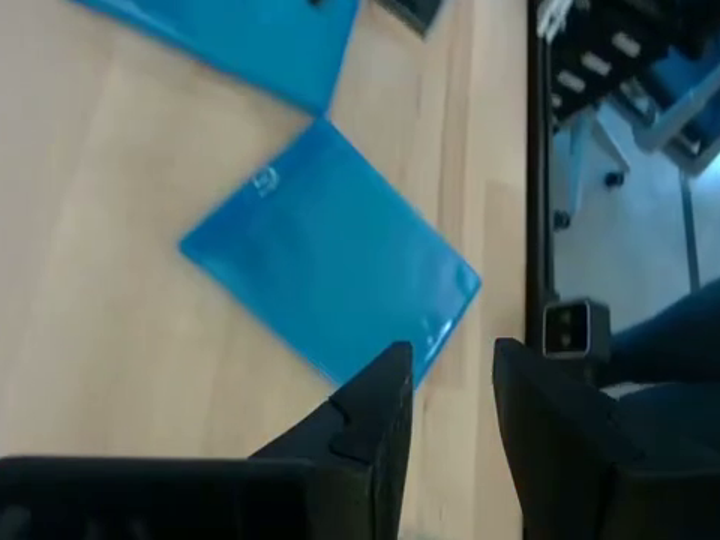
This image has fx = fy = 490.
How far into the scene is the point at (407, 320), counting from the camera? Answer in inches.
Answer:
About 13.6 inches from the camera.
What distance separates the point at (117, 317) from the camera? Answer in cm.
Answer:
The depth is 27.4 centimetres.
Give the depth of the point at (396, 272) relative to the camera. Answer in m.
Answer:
0.352 metres from the camera.
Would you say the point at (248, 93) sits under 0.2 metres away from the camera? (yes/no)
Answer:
no
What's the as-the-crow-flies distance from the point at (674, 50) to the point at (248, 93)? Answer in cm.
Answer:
Around 61.7 centimetres, point to point.
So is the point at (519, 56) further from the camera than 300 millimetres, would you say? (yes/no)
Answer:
yes
